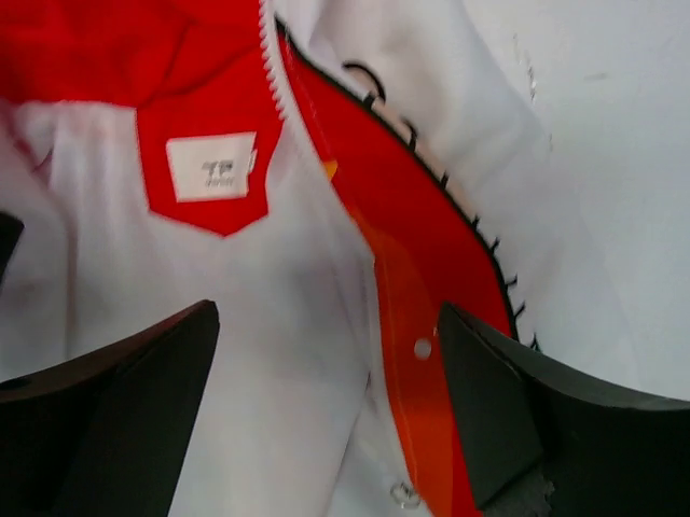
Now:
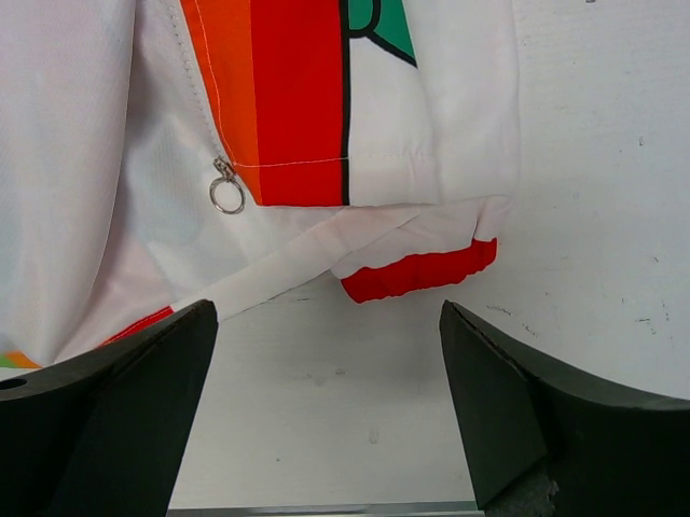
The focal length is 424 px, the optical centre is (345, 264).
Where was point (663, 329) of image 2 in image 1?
out of view
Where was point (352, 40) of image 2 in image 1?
hidden
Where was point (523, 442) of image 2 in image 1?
on the gripper
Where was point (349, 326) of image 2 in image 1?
out of view
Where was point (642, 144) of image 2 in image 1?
out of view
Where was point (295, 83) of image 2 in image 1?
hidden
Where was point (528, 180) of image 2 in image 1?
hidden
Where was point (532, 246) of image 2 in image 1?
out of view
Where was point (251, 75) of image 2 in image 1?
[451, 459]
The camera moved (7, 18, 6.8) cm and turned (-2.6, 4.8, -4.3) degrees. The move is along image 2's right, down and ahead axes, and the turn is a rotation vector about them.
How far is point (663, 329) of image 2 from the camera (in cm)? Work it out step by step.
Same point in image 1: out of view, so can't triangulate
Estimated depth ≈ 24.5 cm
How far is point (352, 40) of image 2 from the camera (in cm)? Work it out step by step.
Same point in image 1: hidden, so can't triangulate
Estimated depth ≈ 16.6 cm
